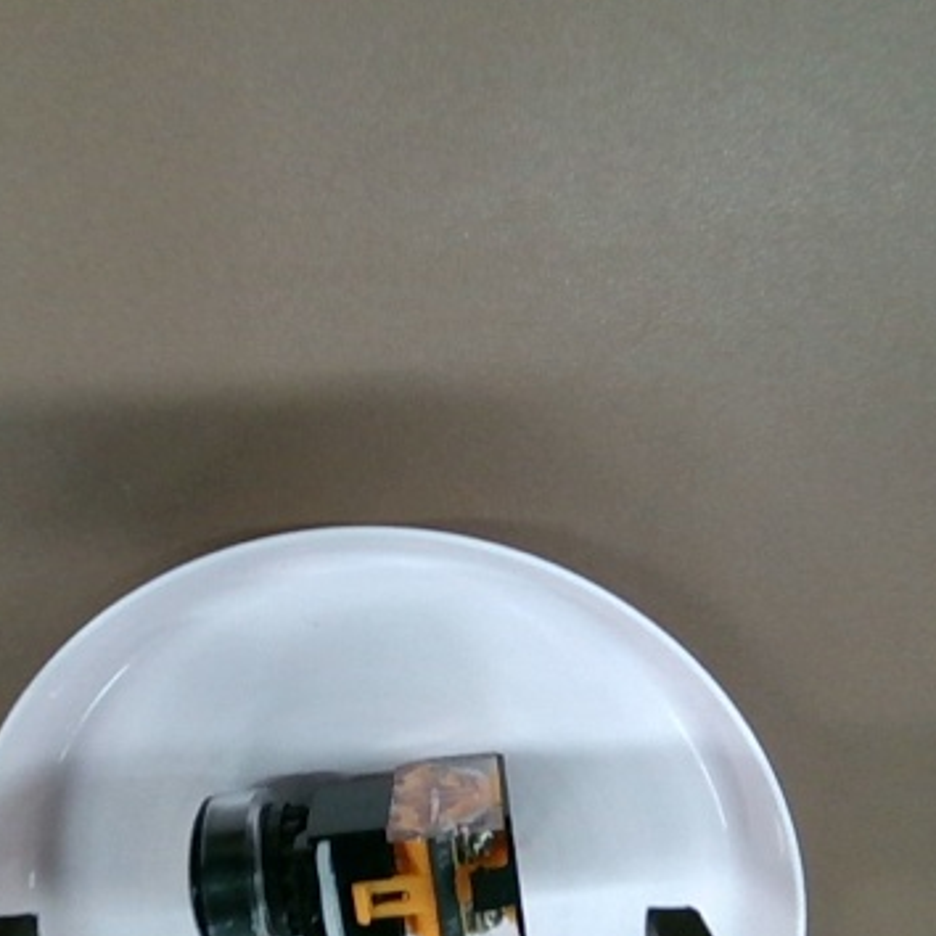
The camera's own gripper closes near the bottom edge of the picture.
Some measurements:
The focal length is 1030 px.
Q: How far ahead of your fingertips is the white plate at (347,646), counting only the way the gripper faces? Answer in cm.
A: 6.3 cm
